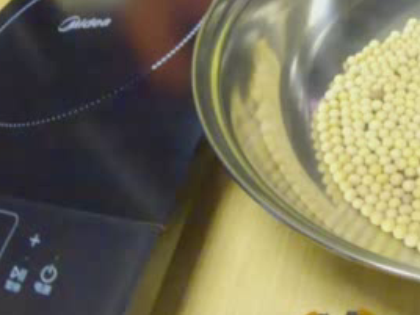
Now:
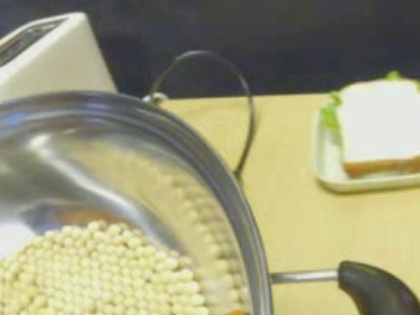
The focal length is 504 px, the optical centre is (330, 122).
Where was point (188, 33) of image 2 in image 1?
out of view
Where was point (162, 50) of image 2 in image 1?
out of view
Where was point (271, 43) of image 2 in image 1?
out of view
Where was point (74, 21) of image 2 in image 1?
out of view
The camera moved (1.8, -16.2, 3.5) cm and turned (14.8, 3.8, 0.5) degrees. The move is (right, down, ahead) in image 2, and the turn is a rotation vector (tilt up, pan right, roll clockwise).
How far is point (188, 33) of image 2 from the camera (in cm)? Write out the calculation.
Match in image 1: out of view, so can't triangulate
Depth ~ 72.5 cm
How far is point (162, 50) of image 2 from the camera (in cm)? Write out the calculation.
Match in image 1: out of view, so can't triangulate
Depth ~ 74.2 cm
